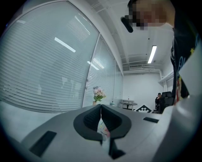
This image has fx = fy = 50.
Q1. I need to know: is the point at (107, 70) nearer the camera than the white wall at (142, 85) is? Yes or no?
A1. Yes.

Q2. Which object has the greater depth, the point at (106, 36) or the point at (135, 75)?
A2. point at (135, 75)

Q3. Is the point at (97, 71) further away from the camera than the point at (133, 95)? Yes or no?
A3. No.

Q4. Which one is less deep in the scene, the point at (91, 38) or the point at (131, 66)?
A4. point at (91, 38)

Q5. What distance is there between the white wall at (142, 85) and the point at (97, 71), in meters? Leave out the unit.
A5. 3.51

